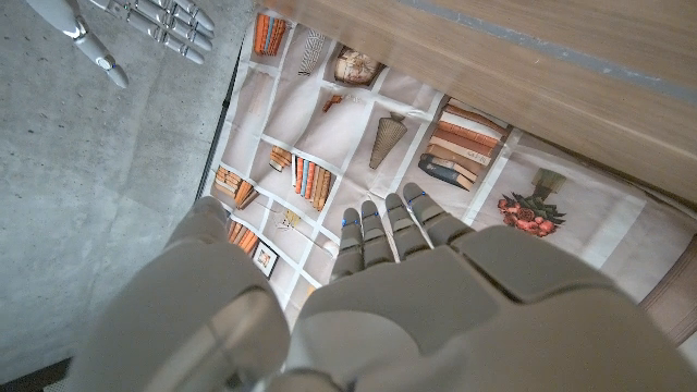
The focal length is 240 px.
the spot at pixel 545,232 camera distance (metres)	0.430
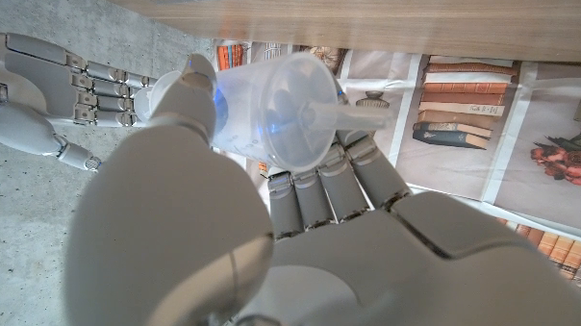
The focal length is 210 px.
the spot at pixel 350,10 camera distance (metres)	0.332
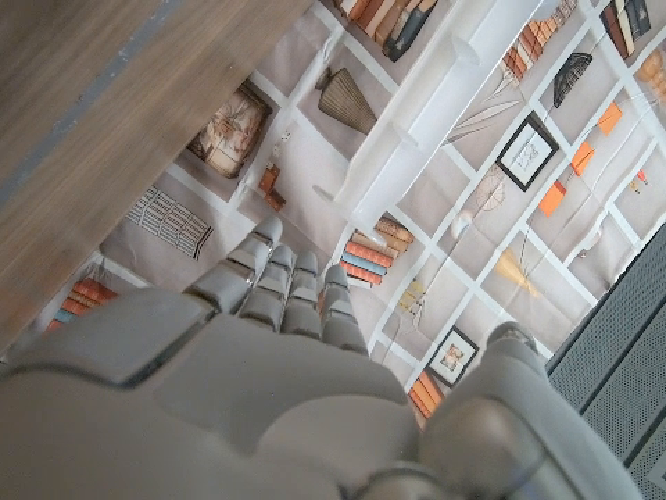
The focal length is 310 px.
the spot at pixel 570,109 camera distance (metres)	0.612
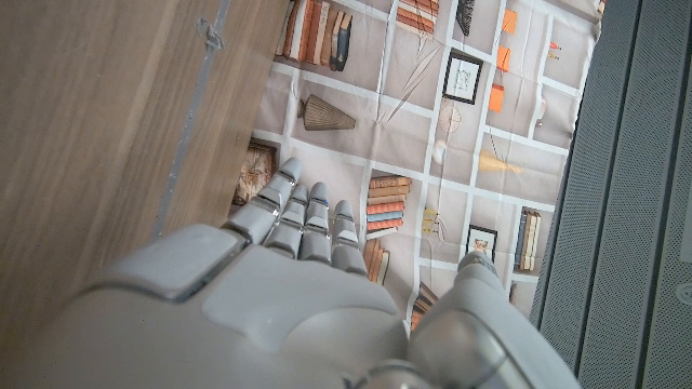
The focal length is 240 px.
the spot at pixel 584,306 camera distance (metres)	1.136
